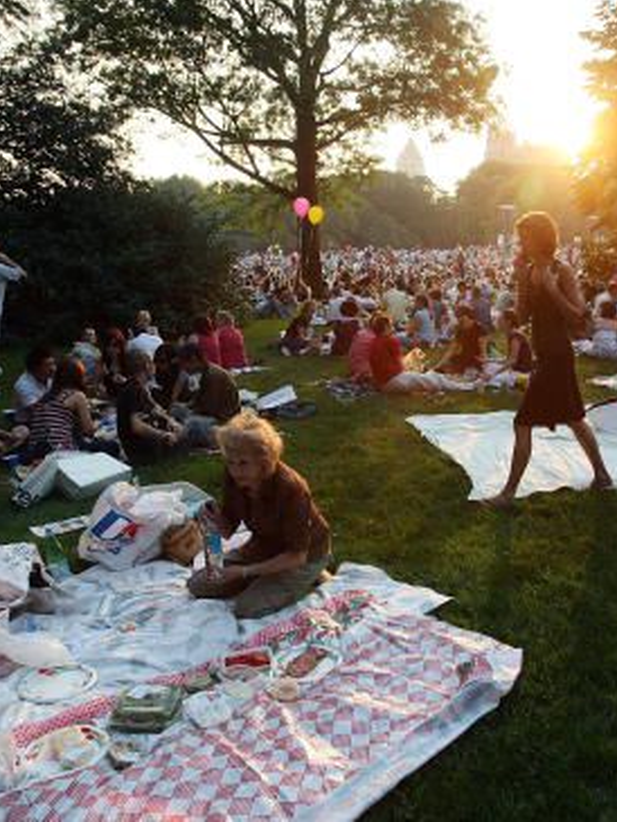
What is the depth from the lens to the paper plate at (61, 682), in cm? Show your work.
Edges: (15, 689), (97, 681)
Physical size parallel to the image plane ≈ 41.2 cm
Size in the image = √((97 - 15)² + (689 - 681)²) = 82 px
Focal length ≈ 740 px
Distance = focal length × physical size / size in the image = 740 × 41.2 / 82 = 371.8 cm
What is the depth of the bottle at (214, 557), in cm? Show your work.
Edges: (213, 531), (213, 578)
Physical size parallel to the image plane ≈ 29.7 cm
Size in the image = 578 - 531 = 47 px
Distance = focal length × physical size / size in the image = 740 × 29.7 / 47 = 467.6 cm
